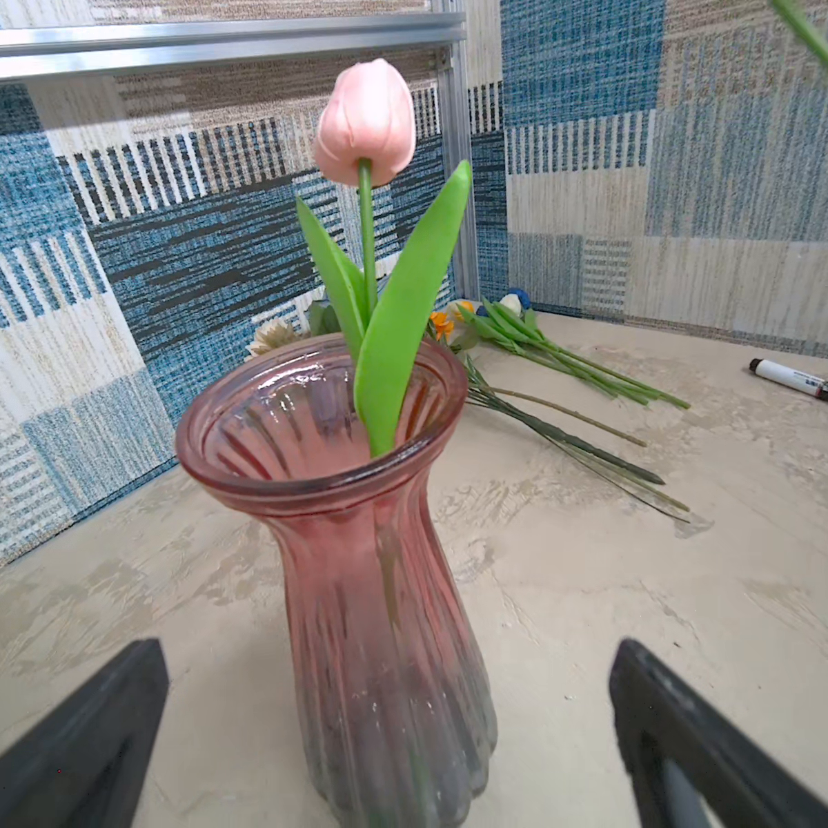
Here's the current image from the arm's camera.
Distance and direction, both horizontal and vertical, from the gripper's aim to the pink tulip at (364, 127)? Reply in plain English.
The offset is 0.8cm to the left and 9.5cm up.

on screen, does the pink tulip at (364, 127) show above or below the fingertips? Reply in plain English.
The pink tulip at (364, 127) appears above the fingertips in the image.

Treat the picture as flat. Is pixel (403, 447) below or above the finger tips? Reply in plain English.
Pixel (403, 447) appears above the finger tips in the picture.

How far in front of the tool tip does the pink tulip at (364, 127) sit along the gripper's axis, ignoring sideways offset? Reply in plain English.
Looks like 11.9cm.

